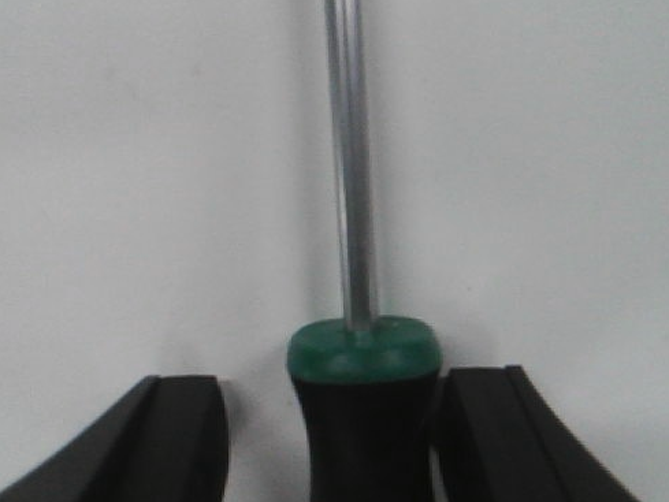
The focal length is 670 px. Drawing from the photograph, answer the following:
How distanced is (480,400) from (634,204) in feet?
0.17

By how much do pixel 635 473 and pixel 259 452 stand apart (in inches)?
2.89

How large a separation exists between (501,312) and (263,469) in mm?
55

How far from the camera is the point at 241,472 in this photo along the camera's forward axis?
0.13 m

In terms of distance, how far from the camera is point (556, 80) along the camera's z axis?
0.402ft

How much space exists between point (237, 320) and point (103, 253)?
2.8 cm

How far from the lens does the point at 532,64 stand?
0.12 meters

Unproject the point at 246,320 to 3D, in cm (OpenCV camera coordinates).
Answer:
(-1.7, 1.3, 12.9)

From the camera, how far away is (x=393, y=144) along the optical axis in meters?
0.12

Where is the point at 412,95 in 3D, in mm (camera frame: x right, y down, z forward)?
(14, -29, 123)

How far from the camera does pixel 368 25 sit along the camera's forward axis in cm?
12.1

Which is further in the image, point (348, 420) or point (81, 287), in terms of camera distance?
point (81, 287)

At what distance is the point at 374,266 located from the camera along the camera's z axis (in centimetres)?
11.1

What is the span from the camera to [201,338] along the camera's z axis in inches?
5.11

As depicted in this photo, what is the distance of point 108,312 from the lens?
129mm

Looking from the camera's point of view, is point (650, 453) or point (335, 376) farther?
point (650, 453)

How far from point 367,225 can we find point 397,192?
18 mm

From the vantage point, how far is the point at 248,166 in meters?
0.12

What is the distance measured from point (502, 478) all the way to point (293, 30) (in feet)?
0.27

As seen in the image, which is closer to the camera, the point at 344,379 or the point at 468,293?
the point at 344,379

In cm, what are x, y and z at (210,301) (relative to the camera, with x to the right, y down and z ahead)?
(-2.4, 1.0, 12.9)
